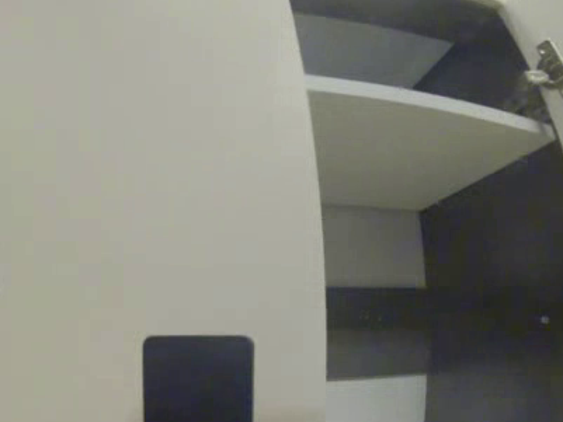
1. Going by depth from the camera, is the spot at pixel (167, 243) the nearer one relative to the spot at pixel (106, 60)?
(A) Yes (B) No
A
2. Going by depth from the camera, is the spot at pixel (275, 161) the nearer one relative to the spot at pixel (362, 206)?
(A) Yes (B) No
A
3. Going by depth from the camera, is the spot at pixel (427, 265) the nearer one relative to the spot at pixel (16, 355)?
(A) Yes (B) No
B
